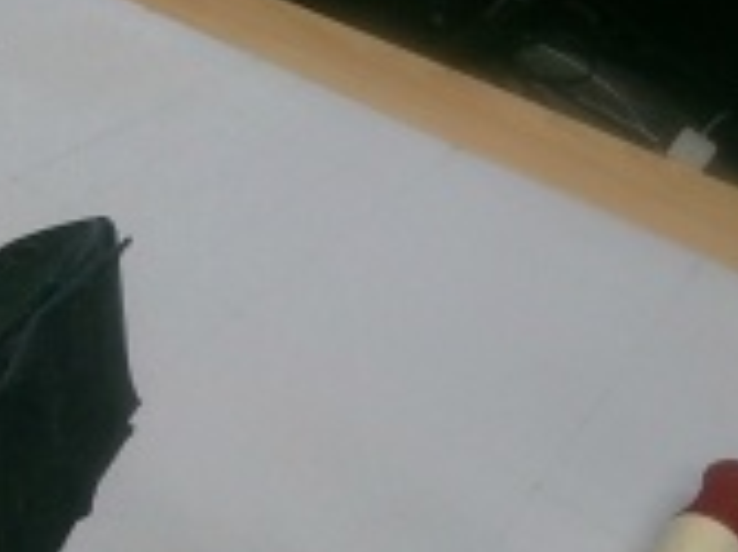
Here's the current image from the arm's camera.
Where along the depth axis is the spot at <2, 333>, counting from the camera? 7.5 cm
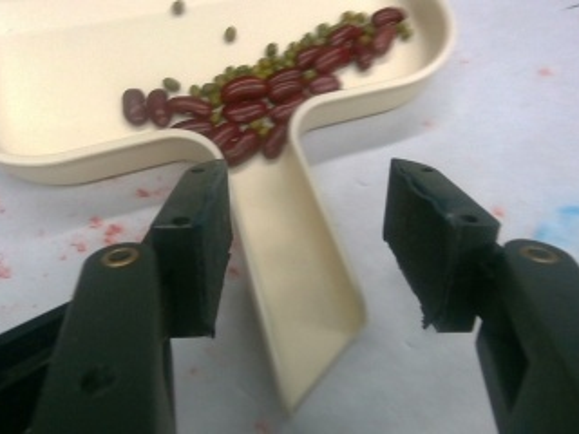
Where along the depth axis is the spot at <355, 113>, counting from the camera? 14.4 cm
